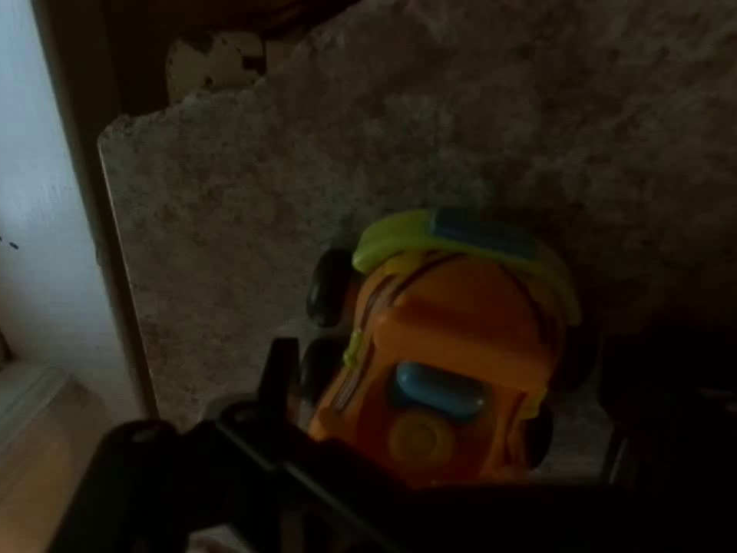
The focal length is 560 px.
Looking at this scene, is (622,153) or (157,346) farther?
(157,346)

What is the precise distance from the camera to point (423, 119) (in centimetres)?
17.9

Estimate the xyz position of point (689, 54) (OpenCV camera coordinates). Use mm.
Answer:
(86, -60, 156)

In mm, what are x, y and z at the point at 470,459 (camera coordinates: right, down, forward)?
(31, 56, 172)

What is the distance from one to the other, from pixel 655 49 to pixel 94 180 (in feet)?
0.821

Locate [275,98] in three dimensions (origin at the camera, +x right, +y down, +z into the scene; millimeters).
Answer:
(-31, -59, 185)

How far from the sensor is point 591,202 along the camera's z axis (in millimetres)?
183

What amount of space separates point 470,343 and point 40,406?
0.959 ft

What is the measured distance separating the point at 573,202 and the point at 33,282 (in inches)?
11.42

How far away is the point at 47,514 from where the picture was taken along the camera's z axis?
0.332 meters

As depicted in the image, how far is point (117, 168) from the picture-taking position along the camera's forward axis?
8.35 inches

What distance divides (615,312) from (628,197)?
0.044 meters

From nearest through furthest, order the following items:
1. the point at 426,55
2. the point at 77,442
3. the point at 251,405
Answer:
the point at 251,405 < the point at 426,55 < the point at 77,442

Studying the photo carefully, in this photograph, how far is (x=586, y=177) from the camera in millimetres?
179

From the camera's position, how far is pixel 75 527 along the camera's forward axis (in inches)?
3.27

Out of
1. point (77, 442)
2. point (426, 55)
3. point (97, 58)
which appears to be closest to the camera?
point (426, 55)

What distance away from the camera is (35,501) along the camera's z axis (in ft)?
1.049

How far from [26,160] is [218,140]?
0.460 ft

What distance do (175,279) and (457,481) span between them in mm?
139

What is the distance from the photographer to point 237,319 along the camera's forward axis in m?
0.239

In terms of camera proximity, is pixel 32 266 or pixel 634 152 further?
pixel 32 266

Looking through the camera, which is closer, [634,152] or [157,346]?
[634,152]

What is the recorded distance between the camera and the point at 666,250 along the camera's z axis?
0.186m
